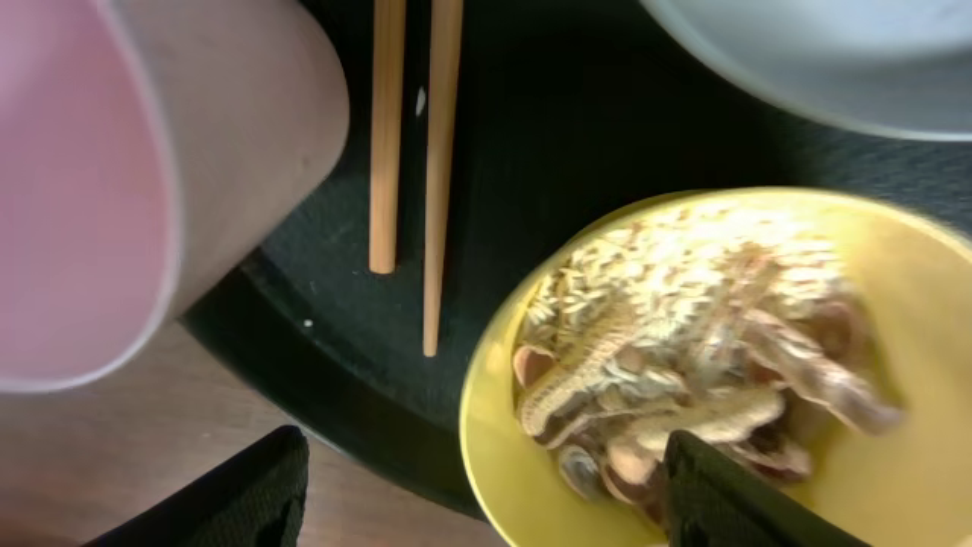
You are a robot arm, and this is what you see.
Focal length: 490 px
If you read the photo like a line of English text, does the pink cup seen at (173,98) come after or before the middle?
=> before
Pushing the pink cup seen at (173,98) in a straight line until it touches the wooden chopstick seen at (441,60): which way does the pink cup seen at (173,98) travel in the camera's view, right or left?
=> right
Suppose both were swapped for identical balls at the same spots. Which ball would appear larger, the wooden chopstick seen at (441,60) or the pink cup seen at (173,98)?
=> the pink cup
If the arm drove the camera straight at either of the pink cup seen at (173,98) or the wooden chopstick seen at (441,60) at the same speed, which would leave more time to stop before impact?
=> the wooden chopstick
